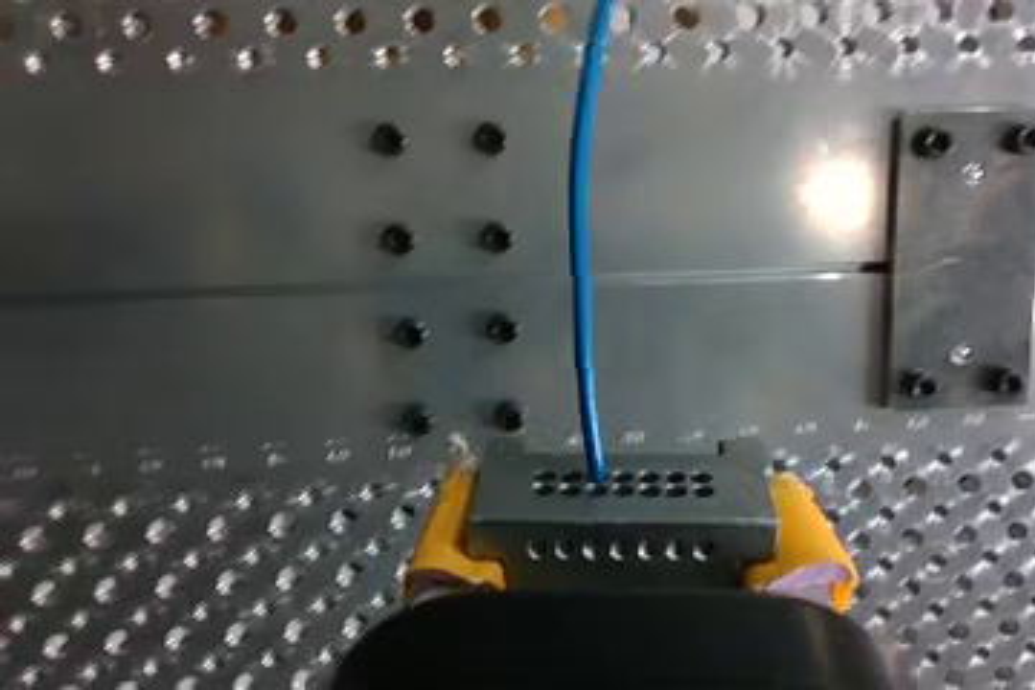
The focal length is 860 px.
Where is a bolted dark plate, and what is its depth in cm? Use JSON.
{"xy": [961, 260], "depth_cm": 28.8}
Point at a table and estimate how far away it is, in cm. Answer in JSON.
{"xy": [176, 605], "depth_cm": 29.7}
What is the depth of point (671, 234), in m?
0.281
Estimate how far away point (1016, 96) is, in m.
0.280
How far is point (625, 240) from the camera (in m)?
0.280
